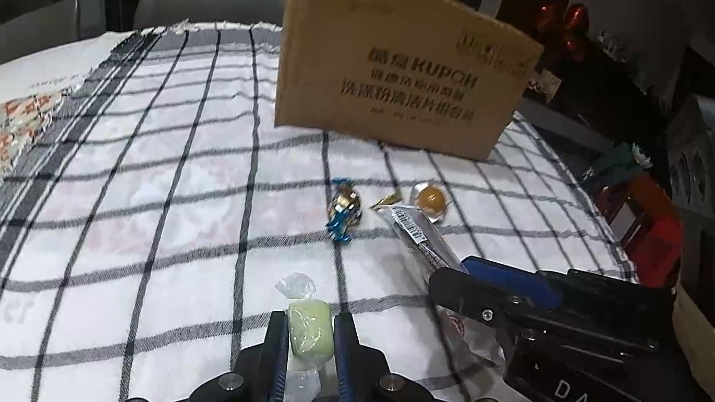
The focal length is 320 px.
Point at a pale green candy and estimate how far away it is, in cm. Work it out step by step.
Position in the image: (310, 320)
Edge pixels: (307, 299), (314, 367)
Size in pixels = √((314 − 307)² + (367 − 299)²) = 68 px
Real size ≈ 2.7 cm
Distance = focal length × real size / size in pixels = 320 × 2.7 / 68 = 12.7 cm
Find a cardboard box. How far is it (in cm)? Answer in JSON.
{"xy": [388, 61], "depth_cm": 22.2}
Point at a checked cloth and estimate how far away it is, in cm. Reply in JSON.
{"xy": [121, 266], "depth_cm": 17.2}
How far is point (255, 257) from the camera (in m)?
0.191
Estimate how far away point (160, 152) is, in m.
0.243
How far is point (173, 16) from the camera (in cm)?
52.9
